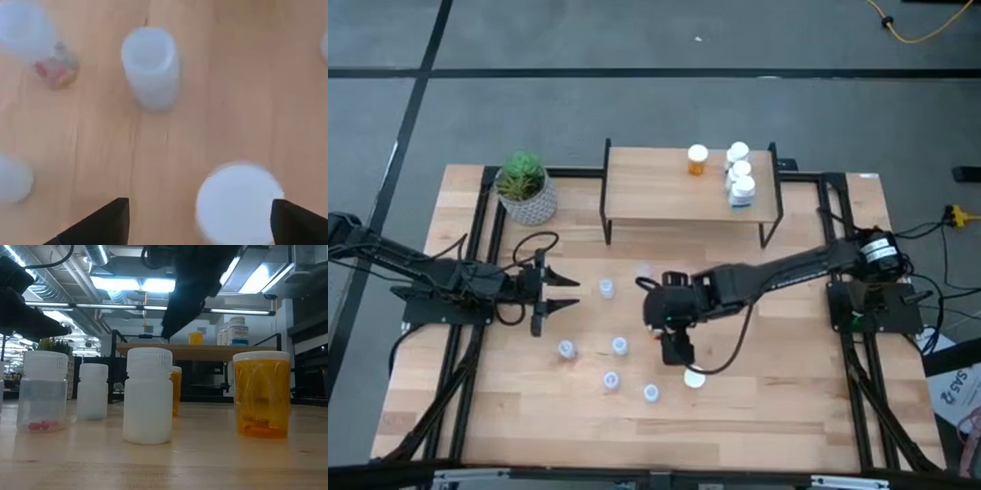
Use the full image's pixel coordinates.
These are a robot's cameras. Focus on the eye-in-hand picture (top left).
Forward gap along the gripper's pointing direction between gripper tips and the round white cap at column 240, row 208? (Unit: metres) Roughly is fine. Number only.
Answer:
0.04
How far left or right should I steer the arm to line up with the round white cap at column 240, row 208? (Unit: metres) Roughly is fine. Number only. Use signs: + is left.
Answer:
-0.02
